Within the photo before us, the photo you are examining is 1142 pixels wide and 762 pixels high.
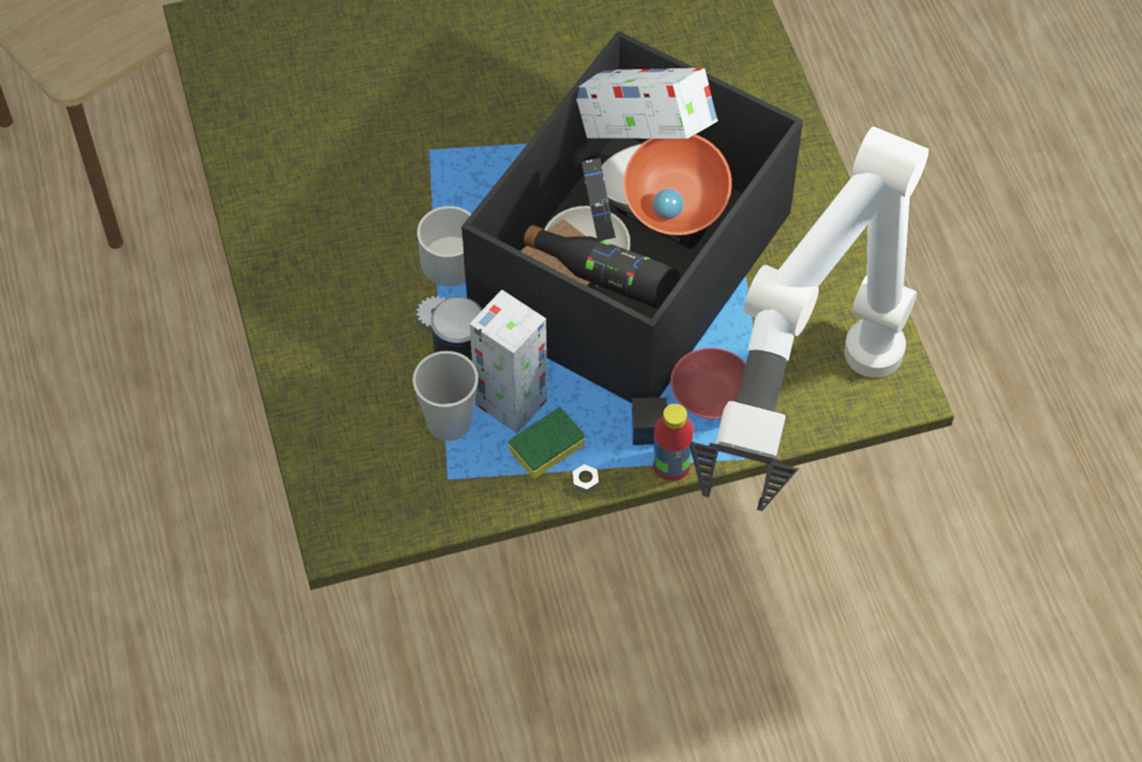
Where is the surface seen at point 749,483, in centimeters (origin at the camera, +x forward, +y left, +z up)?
(402.7, -31.7, -18.1)

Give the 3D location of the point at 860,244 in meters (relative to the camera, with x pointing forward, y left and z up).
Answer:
(3.286, -0.419, 0.198)

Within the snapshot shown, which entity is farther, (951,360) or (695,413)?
(951,360)

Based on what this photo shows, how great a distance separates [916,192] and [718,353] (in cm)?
132.2

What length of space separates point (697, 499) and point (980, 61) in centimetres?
115.5

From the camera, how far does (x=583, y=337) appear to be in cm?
308.0

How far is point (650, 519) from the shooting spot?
13.089ft

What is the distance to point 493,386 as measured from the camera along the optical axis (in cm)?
305.9

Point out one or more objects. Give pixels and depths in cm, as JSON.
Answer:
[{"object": "bottle", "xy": [608, 265], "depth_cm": 307.6}]

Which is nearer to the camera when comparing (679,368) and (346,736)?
(679,368)

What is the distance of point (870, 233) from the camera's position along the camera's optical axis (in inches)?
111.22

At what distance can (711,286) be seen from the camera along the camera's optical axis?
3116 millimetres

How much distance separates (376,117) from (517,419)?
0.592m

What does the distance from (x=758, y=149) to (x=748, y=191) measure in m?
0.179

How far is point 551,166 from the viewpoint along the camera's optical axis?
10.536 ft

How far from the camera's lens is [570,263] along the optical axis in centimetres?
311.0

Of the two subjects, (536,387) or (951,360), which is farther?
(951,360)

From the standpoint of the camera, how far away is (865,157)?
263.0cm
